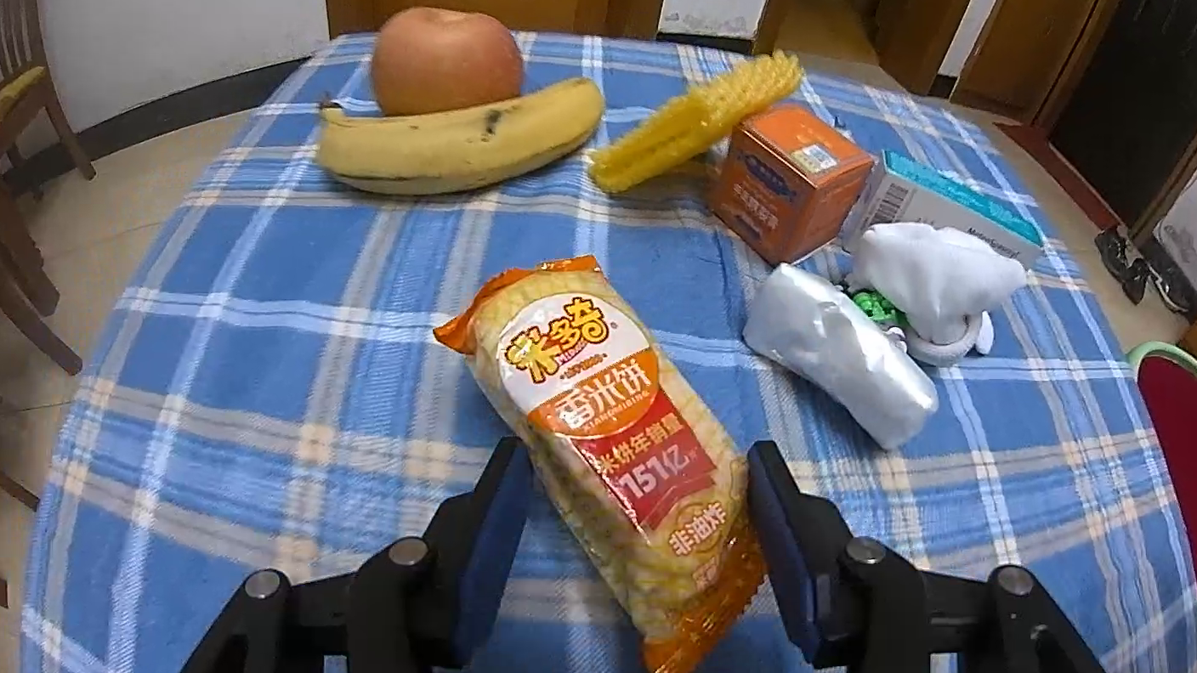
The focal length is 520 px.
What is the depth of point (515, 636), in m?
0.114
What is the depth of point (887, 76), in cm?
199.0
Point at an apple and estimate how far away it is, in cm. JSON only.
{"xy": [435, 59], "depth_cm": 19.2}
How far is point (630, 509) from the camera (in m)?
0.100
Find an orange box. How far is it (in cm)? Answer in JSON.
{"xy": [789, 183], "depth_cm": 18.2}
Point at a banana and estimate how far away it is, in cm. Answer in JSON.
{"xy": [468, 148], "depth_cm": 19.2}
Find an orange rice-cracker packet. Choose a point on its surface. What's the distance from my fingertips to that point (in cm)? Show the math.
Where the fingertips would meet: pixel (643, 453), depth ≈ 13.1 cm
Orange rice-cracker packet: pixel (643, 474), depth ≈ 10.4 cm
Ahead = object depth - fingertip depth = 10.4 - 13.1 = -2.7 cm
Right of the fingertips ≈ 0.0 cm
Down from the fingertips ≈ -0.2 cm
Total distance = √(ahead² + right² + down²) = √((-2.7)² + 0.0² + (-0.2)²) = 2.7 cm
